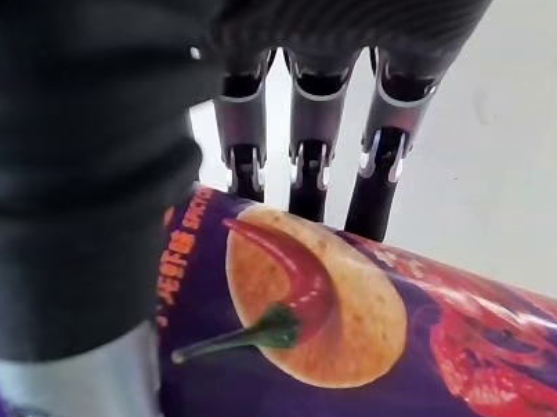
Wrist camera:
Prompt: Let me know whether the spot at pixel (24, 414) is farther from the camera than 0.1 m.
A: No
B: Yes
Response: A: No

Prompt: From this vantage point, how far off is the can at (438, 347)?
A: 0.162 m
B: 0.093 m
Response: B: 0.093 m

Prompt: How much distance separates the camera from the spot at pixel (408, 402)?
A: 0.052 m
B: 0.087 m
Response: B: 0.087 m

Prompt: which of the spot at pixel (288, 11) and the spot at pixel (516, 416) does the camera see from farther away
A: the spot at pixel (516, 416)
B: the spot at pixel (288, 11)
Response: A: the spot at pixel (516, 416)

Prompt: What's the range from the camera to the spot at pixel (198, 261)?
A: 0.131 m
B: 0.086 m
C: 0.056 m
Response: B: 0.086 m

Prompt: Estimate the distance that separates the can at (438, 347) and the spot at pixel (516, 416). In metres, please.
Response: 0.022 m

